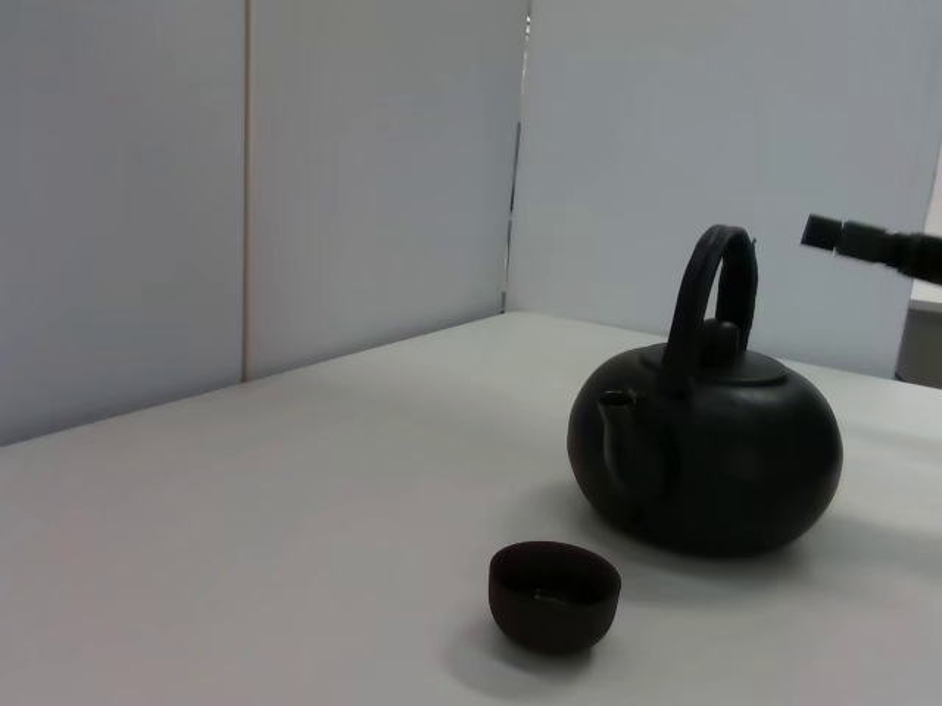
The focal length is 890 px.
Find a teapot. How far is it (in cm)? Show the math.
Pixel: (707, 449)
Opposite edges: (640, 348), (830, 499)
Size in pixels = sqrt((830 - 640)**2 + (499 - 348)**2) = 243 px
True size ~ 11.6 cm
Depth = focal length * true size / size in pixels = 890 * 11.6 / 243 = 42.5 cm
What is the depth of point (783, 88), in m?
0.839
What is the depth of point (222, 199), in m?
0.617
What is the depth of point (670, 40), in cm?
87.8
